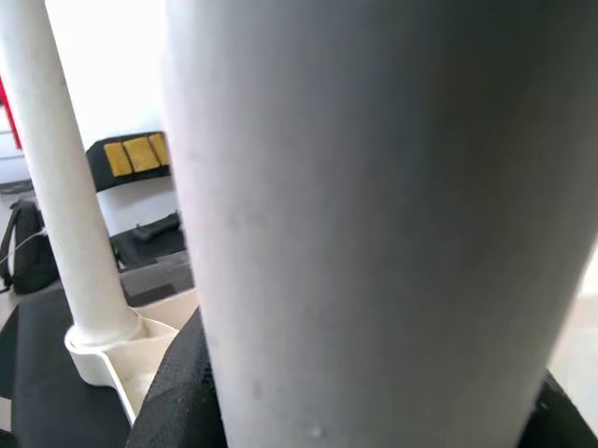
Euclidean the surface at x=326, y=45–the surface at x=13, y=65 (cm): 36.4
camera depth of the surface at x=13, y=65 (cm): 30.1
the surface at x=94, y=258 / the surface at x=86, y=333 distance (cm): 6.9
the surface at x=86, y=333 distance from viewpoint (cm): 33.7
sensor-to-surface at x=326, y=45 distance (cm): 4.1
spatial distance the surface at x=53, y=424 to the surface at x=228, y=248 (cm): 35.2
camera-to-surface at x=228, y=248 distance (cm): 5.6
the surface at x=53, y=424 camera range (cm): 30.5
